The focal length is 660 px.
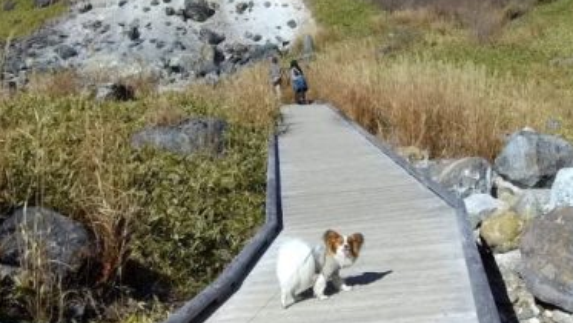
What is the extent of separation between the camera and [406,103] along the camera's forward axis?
10094 mm

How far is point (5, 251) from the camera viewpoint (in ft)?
14.7

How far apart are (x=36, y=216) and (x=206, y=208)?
7.09 ft

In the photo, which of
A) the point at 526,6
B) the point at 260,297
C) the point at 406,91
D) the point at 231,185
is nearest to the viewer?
the point at 260,297

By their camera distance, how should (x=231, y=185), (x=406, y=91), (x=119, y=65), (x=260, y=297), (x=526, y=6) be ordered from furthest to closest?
(x=526, y=6), (x=119, y=65), (x=406, y=91), (x=231, y=185), (x=260, y=297)

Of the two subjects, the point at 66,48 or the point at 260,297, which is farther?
the point at 66,48

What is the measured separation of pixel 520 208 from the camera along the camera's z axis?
629 cm

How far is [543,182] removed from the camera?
286 inches

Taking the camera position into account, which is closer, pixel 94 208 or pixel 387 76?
pixel 94 208

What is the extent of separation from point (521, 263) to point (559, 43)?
18945 millimetres

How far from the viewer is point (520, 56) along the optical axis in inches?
793

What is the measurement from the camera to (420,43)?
21503 mm

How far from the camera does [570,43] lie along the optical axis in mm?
21211

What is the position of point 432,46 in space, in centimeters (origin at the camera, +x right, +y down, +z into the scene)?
(481, -376, 2107)

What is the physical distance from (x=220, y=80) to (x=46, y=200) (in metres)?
12.7

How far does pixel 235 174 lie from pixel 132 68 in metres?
16.0

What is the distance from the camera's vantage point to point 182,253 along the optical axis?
5.55m

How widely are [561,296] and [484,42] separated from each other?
19776mm

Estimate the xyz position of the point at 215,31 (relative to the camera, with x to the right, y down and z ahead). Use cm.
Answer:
(-270, -518, 2666)

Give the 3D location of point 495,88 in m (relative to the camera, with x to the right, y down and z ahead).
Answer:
(3.84, -1.34, 11.64)

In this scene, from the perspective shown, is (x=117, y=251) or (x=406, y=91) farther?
(x=406, y=91)

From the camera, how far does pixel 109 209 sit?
4962 millimetres

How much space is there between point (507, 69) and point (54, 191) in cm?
1506
